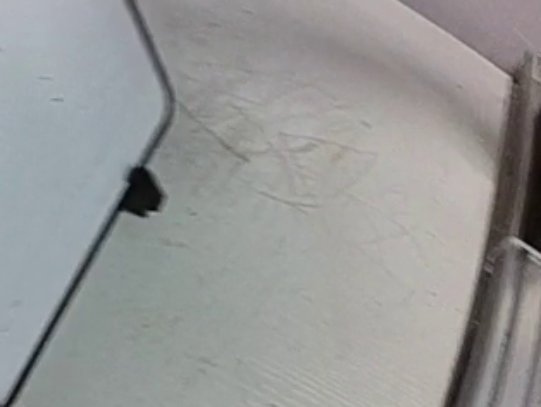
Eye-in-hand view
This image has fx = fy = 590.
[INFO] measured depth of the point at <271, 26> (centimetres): 51.7
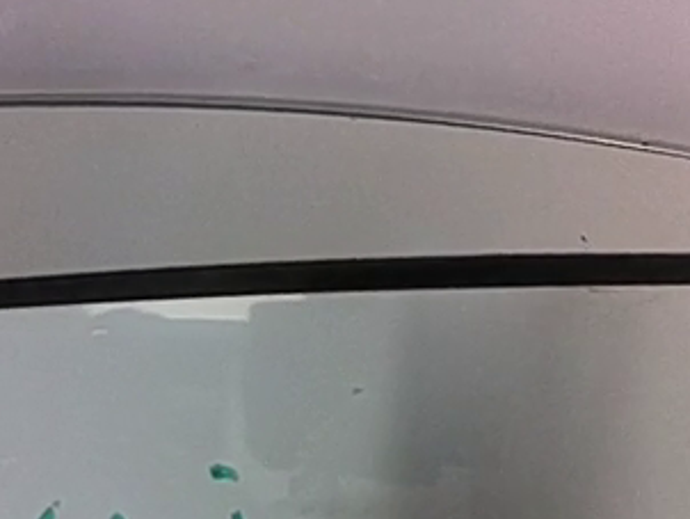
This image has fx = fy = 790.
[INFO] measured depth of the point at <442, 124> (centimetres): 56.8
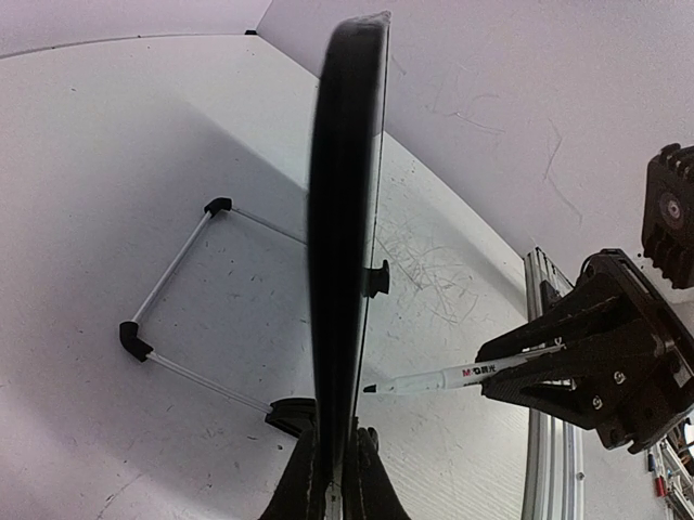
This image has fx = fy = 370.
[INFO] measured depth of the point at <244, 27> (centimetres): 67.0
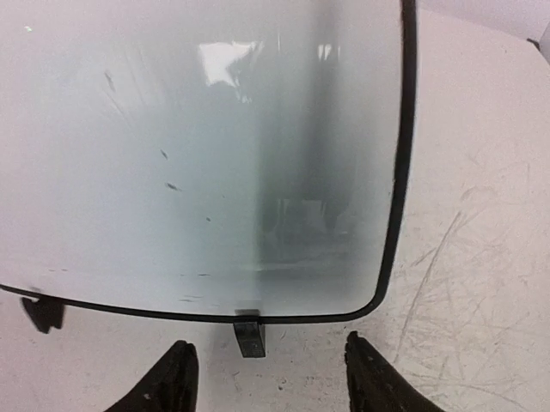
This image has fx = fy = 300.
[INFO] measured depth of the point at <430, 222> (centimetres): 19.5
